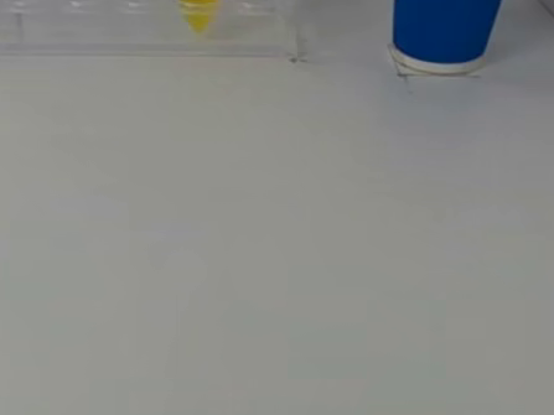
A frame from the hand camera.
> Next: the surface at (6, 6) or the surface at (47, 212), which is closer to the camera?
the surface at (47, 212)
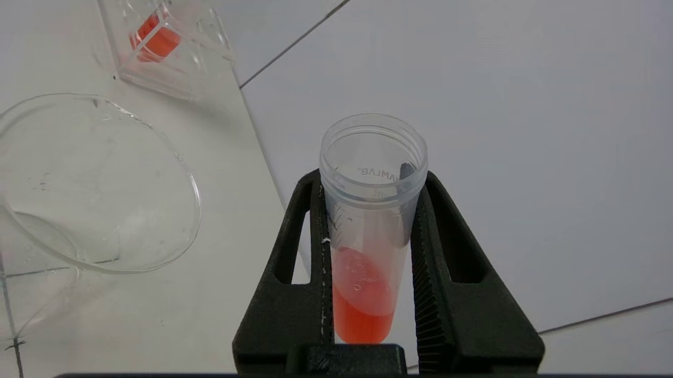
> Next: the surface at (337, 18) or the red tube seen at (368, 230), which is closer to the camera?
the red tube seen at (368, 230)
